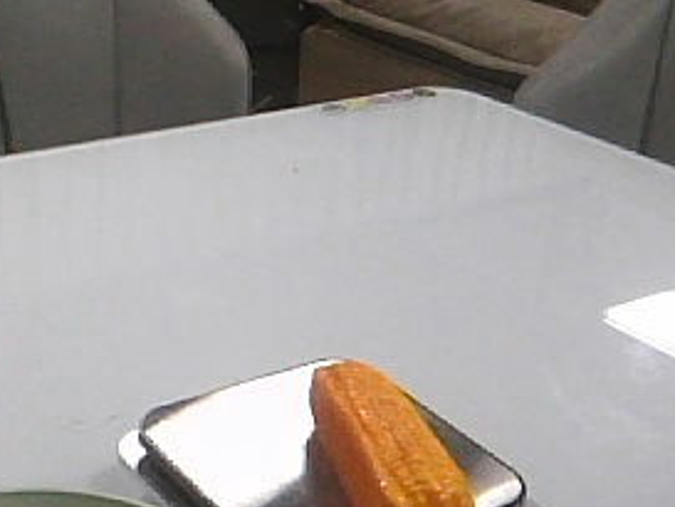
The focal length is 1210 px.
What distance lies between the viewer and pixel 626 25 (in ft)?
3.953

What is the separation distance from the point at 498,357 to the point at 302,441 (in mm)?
209

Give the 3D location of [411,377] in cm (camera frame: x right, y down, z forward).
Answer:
(4.2, 7.1, 70.2)

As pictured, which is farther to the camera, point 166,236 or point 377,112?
point 377,112

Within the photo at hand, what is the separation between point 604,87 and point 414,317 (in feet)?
1.673

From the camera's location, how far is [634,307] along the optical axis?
81.3cm

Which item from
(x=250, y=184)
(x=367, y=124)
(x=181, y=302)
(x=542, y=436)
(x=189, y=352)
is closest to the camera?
(x=542, y=436)

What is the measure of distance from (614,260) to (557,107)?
1.112 feet

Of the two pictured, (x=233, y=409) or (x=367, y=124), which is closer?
(x=233, y=409)

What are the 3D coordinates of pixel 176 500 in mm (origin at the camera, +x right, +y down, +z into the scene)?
(-71, 110, 530)

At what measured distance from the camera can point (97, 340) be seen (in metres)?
0.710

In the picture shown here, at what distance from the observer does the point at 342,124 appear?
110.9cm

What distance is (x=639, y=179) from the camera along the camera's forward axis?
3.410 feet

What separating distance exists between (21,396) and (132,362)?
73 millimetres

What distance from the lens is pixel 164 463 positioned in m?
0.536

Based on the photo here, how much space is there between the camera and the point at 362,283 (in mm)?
813

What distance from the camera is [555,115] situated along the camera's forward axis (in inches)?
46.83

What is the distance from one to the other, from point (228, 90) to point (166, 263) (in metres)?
0.506

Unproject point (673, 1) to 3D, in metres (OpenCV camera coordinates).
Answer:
(0.314, -0.237, 1.212)

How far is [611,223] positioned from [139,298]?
37.8cm

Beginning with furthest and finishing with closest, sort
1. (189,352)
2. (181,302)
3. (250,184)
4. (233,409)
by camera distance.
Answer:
(250,184)
(181,302)
(189,352)
(233,409)

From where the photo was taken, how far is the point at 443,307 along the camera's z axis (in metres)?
0.789

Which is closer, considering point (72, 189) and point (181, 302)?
point (181, 302)
